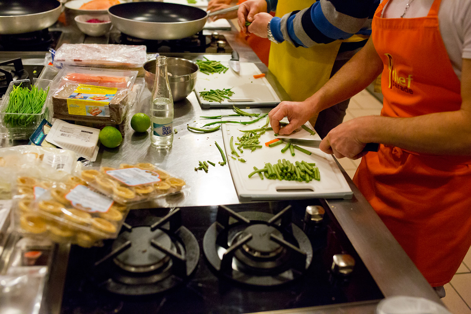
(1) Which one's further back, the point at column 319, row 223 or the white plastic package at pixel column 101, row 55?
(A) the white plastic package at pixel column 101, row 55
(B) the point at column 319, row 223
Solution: (A)
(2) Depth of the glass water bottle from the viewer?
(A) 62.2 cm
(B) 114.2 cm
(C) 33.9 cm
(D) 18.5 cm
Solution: (B)
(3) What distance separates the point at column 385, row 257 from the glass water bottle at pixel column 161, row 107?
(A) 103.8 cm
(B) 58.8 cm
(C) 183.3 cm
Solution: (B)
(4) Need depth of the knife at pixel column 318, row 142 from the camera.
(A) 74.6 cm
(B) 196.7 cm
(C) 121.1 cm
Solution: (C)
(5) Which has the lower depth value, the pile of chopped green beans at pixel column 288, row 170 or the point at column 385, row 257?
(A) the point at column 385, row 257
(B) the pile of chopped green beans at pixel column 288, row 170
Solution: (A)
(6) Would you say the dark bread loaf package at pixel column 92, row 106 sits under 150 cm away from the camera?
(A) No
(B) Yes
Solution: (B)
